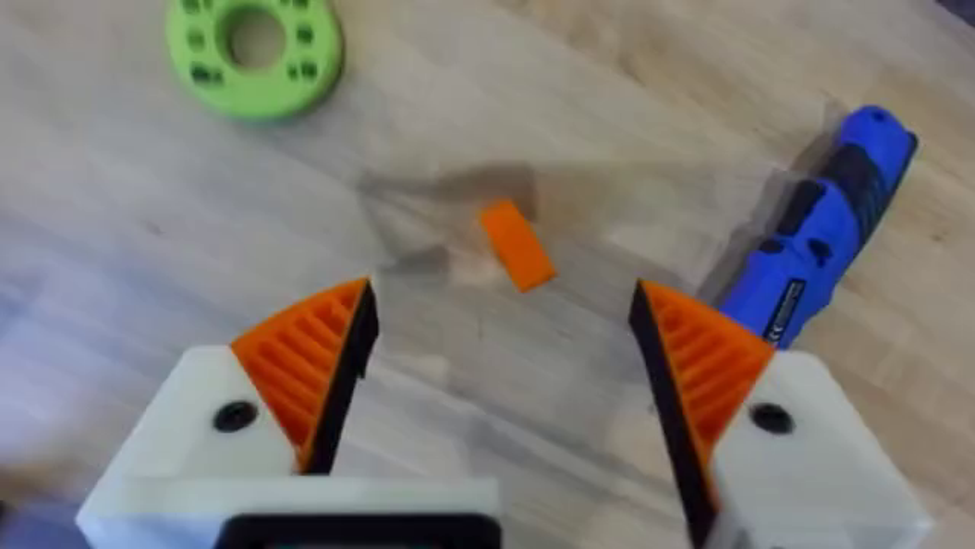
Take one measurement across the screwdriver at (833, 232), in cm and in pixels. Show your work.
Physical size ~ 4.9 cm
Edge pixels: (789, 201), (859, 250)
Apparent size = sqrt((859 - 789)**2 + (250 - 201)**2) = 85 px
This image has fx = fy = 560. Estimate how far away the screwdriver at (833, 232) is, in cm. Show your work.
Distance from the camera = focal length * physical size / apparent size = 560 * 4.9 / 85 = 32.3 cm
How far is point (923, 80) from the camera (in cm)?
35.6
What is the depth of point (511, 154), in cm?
34.0
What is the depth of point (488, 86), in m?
0.33
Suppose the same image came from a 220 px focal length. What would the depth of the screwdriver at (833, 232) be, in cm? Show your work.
Distance from the camera = focal length * physical size / apparent size = 220 * 4.9 / 85 = 12.7 cm
